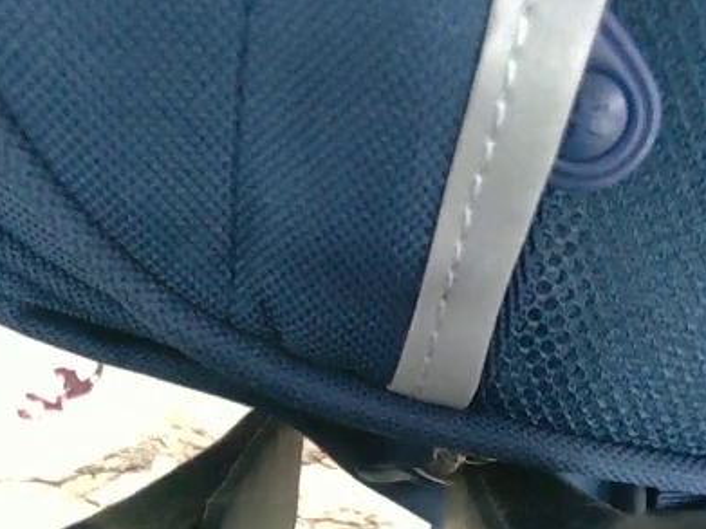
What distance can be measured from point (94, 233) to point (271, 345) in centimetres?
2.6

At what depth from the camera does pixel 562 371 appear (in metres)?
0.084

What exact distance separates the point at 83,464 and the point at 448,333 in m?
0.136

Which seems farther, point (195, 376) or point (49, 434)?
point (49, 434)

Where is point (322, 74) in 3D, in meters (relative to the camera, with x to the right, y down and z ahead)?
(-0.003, -0.020, 0.077)

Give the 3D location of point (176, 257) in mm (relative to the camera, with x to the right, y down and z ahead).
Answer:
(-21, -1, 88)

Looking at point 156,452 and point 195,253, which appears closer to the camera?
point 195,253

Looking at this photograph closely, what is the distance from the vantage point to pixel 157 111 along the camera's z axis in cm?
8.2

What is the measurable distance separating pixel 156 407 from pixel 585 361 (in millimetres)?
129

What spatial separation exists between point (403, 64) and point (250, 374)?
4.3 centimetres

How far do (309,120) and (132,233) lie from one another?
0.087 ft

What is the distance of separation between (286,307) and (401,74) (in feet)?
0.104

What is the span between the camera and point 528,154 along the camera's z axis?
0.075 m

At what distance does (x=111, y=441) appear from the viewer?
0.604ft

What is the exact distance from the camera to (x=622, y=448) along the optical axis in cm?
8.6

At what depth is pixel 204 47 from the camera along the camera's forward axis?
0.079 m

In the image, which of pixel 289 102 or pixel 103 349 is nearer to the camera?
pixel 289 102

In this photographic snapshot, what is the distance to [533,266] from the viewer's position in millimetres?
80

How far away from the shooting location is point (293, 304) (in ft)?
0.290

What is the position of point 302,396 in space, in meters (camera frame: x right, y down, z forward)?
(-0.007, 0.017, 0.092)

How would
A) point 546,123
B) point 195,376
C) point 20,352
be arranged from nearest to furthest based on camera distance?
1. point 546,123
2. point 195,376
3. point 20,352

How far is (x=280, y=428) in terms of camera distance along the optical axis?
120mm

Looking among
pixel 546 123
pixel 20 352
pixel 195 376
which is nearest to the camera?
pixel 546 123
